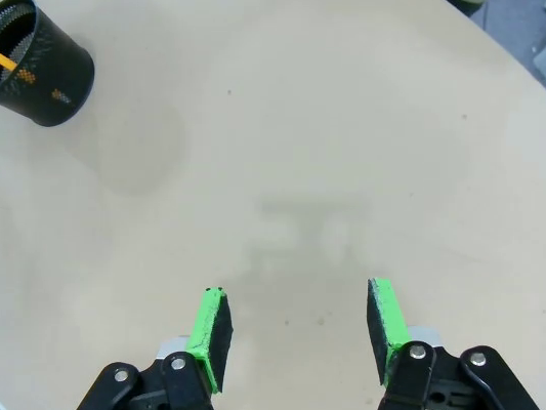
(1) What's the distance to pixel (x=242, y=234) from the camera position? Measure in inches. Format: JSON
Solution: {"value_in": 11.0}
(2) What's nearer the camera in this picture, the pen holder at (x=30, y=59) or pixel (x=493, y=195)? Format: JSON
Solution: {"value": "pen holder at (x=30, y=59)"}
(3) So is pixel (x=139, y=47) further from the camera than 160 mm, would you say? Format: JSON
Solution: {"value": true}
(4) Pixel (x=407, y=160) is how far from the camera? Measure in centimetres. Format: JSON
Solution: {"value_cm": 28.0}
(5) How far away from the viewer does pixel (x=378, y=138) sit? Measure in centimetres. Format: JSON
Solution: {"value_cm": 28.2}
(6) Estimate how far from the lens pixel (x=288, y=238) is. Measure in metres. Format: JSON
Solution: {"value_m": 0.279}
